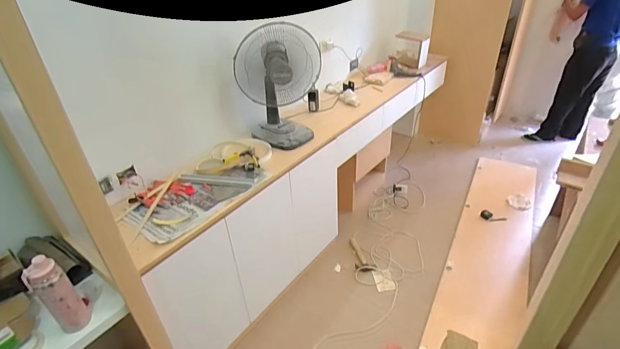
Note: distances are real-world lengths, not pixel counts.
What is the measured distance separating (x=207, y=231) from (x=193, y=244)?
0.237ft

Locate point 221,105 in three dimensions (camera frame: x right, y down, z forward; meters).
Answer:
(-0.460, -0.363, 1.878)

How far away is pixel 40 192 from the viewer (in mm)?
1279

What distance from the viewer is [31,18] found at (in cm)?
122.6

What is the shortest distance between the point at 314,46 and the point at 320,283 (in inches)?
51.17

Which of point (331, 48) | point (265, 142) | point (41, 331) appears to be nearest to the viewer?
point (41, 331)

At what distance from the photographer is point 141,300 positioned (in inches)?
46.10

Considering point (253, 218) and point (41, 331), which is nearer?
point (41, 331)

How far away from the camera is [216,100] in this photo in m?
1.859

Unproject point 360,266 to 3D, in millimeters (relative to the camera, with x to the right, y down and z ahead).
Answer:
(322, 579, 2270)

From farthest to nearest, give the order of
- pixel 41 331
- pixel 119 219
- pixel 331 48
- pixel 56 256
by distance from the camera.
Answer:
pixel 331 48 → pixel 119 219 → pixel 56 256 → pixel 41 331

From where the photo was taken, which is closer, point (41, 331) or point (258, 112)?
point (41, 331)

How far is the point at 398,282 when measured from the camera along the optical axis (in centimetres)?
213.5

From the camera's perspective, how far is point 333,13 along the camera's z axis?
2506 millimetres

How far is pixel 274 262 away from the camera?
1877 mm

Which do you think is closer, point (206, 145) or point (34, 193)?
point (34, 193)

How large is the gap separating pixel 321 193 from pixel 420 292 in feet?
2.741

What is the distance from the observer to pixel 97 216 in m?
0.988

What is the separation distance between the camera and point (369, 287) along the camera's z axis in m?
2.132

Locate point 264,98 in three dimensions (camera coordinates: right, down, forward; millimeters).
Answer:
(-242, -403, 1893)

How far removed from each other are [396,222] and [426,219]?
233 mm

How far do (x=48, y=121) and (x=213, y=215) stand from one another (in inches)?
28.85

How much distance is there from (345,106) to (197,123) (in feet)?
2.985
